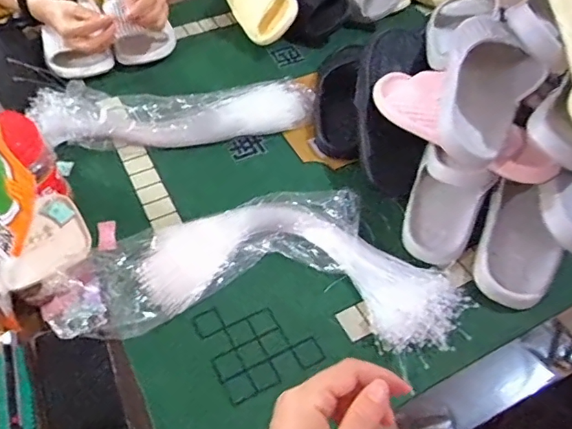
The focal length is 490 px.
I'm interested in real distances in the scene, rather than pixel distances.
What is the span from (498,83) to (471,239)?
220 millimetres

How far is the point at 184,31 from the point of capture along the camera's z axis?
0.95m

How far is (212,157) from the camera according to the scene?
0.74 m

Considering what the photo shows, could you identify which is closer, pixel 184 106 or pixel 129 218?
pixel 129 218

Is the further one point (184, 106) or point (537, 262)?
point (184, 106)

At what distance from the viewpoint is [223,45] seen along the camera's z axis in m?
0.90

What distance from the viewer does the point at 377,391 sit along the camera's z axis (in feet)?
0.97

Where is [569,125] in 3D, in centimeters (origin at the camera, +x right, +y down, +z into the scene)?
(32.6, -10.2, 55.9)

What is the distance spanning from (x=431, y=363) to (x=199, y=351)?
261mm

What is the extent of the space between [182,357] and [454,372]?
30.4 centimetres

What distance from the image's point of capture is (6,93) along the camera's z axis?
2.429ft

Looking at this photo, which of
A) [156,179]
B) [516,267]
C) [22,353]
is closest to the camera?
[22,353]

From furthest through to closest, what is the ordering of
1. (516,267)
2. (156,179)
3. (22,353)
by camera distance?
(156,179)
(516,267)
(22,353)

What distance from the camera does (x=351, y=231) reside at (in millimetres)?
630

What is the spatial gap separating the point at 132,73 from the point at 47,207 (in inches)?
14.30

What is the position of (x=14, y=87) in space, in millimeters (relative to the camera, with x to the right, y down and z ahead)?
(-416, -195, 746)

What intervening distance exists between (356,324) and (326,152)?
291mm

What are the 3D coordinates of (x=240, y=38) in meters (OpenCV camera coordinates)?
(-0.085, -0.331, 0.914)

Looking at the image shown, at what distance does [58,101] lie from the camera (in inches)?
29.07

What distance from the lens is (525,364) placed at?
564 mm

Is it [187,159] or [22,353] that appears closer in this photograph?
[22,353]

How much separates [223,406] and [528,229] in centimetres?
45.4

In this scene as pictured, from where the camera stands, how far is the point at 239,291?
23.59 inches
